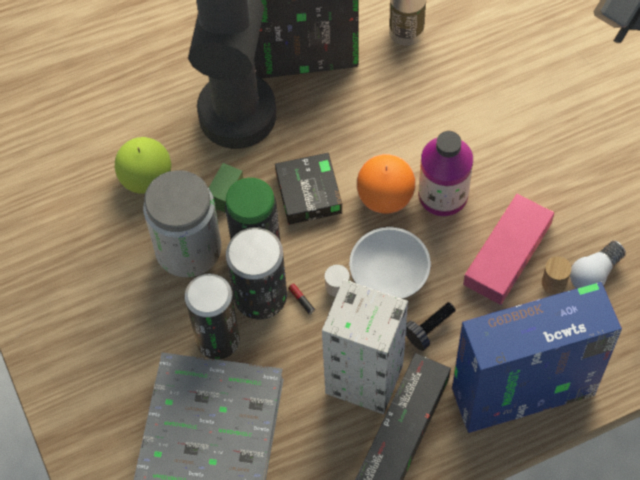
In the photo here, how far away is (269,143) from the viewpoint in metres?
1.851

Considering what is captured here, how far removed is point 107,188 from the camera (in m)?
1.826

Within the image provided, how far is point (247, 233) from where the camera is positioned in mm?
1653

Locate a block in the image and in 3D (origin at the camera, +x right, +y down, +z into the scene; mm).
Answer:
[508,249], at (230, 12, 1739)

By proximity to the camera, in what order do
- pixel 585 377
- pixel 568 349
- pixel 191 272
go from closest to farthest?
pixel 568 349 → pixel 585 377 → pixel 191 272

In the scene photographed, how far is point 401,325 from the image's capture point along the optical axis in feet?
5.104

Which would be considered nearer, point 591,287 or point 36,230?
point 591,287

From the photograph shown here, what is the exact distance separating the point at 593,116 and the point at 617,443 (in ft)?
2.930

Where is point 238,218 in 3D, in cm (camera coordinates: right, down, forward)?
(-9.5, -2.5, 166.6)

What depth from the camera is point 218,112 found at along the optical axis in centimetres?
182.1

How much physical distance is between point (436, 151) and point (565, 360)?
31.6cm

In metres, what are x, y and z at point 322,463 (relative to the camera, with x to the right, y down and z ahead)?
(0.003, 0.259, 1.651)

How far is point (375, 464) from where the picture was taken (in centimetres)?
160.9

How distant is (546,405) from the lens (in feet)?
5.441

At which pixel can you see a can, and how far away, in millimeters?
(212, 316), 1598 millimeters

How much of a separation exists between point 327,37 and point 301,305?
355 millimetres

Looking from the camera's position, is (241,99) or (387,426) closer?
(387,426)

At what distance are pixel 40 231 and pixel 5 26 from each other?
326 millimetres

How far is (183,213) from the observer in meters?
1.655
